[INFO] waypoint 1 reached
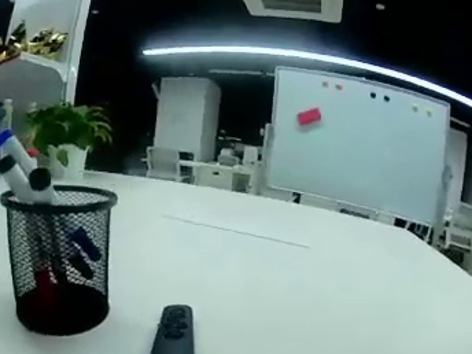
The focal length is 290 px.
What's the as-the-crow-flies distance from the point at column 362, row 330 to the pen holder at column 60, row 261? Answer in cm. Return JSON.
{"value_cm": 27.1}

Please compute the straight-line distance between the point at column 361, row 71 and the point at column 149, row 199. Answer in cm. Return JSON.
{"value_cm": 453.2}

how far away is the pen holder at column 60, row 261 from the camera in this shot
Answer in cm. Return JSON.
{"value_cm": 15.2}

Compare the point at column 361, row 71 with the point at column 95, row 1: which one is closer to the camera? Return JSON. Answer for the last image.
{"value": "point at column 95, row 1"}

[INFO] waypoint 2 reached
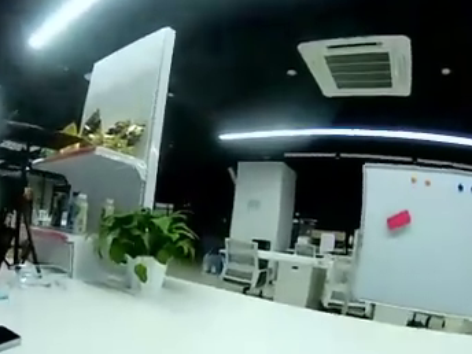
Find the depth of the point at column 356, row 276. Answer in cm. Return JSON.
{"value_cm": 113.3}

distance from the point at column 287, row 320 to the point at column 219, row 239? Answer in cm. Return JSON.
{"value_cm": 508.7}

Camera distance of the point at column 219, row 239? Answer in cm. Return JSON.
{"value_cm": 582.9}

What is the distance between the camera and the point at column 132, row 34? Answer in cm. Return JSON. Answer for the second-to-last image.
{"value_cm": 374.5}

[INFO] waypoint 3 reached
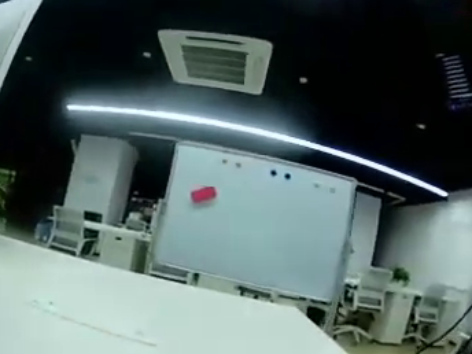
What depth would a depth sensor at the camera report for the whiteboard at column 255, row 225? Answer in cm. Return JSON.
{"value_cm": 130.1}

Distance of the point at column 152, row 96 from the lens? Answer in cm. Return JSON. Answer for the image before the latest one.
{"value_cm": 140.3}

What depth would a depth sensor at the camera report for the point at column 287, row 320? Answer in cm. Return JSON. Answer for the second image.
{"value_cm": 83.5}

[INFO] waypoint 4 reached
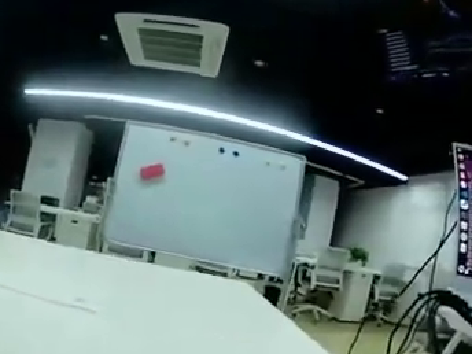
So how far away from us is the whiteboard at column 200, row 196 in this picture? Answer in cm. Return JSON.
{"value_cm": 131.8}

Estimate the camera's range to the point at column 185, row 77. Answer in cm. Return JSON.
{"value_cm": 350.2}

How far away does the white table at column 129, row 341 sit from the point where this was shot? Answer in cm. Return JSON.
{"value_cm": 35.4}

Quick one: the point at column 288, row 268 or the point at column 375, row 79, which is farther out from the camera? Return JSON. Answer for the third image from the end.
{"value": "point at column 288, row 268"}

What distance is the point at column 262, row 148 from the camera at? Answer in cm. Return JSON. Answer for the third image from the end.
{"value_cm": 584.4}

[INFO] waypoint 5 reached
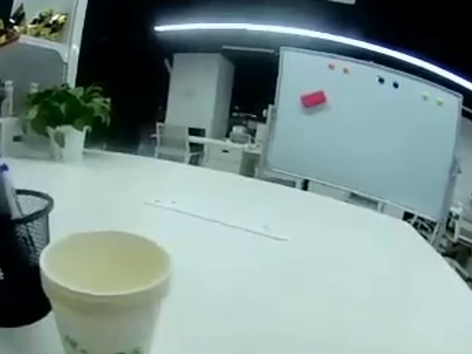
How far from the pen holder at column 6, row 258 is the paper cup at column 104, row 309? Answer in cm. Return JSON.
{"value_cm": 11.2}

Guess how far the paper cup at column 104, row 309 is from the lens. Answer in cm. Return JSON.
{"value_cm": 10.9}

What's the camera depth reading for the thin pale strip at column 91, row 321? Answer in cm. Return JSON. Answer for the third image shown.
{"value_cm": 43.8}

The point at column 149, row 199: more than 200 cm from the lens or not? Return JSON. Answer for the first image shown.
{"value": false}

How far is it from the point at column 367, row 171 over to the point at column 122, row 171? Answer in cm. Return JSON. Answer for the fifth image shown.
{"value_cm": 99.8}

